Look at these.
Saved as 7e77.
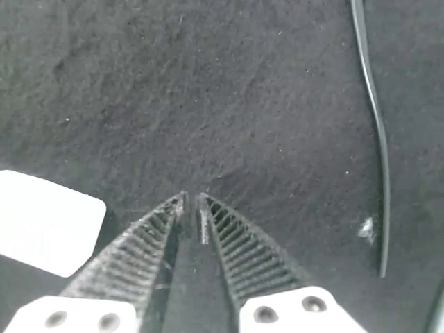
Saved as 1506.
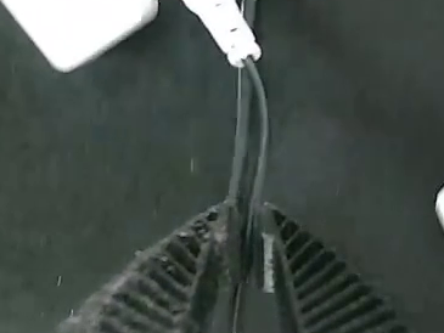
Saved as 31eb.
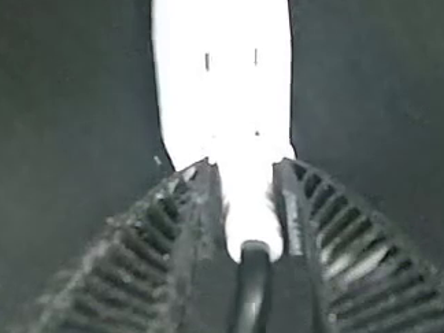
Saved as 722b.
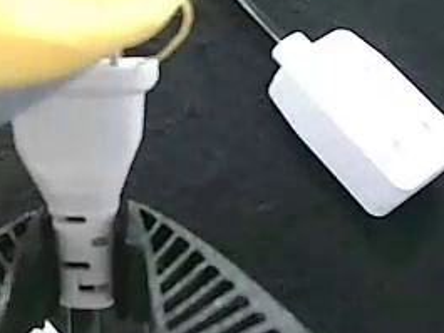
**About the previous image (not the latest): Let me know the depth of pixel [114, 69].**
6.2 inches

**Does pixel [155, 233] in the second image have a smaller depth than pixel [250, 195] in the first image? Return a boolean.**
false

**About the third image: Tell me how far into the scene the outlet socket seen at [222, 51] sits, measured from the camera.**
5.7 inches

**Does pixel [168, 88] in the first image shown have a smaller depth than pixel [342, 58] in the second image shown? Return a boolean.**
true

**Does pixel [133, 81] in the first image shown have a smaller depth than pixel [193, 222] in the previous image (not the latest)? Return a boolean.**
false

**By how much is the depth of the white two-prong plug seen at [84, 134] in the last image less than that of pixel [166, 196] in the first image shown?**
1.3 inches

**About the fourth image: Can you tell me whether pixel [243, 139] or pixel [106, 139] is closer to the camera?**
pixel [106, 139]

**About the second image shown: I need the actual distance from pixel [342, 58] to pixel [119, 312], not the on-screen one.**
4.2 inches

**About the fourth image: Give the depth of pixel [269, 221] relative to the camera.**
9.4 inches

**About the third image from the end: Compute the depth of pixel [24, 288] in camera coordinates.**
8.3 inches

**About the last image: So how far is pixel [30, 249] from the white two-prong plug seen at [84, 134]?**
0.7 inches

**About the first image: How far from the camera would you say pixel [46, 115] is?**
5.5 inches

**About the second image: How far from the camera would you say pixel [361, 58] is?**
6.6 inches

